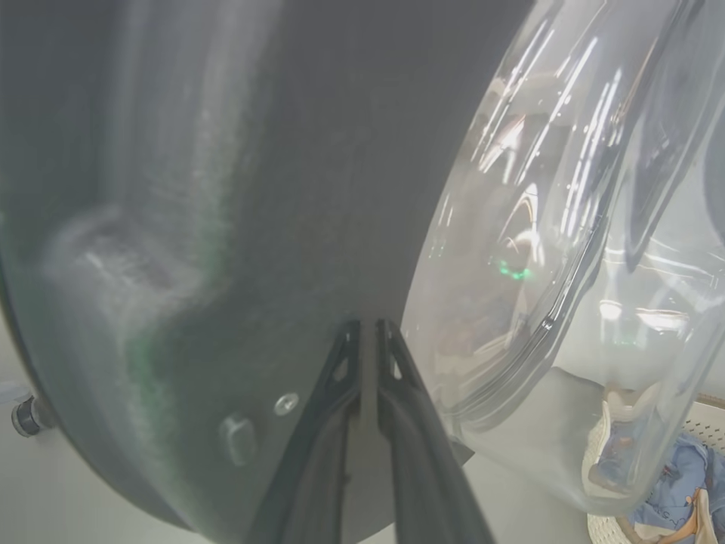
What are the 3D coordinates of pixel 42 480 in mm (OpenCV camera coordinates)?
(-512, 335, 600)

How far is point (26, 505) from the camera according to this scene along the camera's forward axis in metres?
0.576

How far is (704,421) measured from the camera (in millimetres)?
416

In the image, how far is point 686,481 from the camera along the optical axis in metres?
0.434

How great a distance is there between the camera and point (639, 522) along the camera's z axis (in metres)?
0.422

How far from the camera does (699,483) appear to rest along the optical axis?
436 mm

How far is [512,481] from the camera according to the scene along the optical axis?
50.7 centimetres

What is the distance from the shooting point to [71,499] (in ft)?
1.876

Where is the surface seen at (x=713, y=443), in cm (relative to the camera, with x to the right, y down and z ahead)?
(42.5, 20.9, 42.0)

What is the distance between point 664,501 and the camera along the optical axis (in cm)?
42.5

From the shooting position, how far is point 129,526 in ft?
1.743
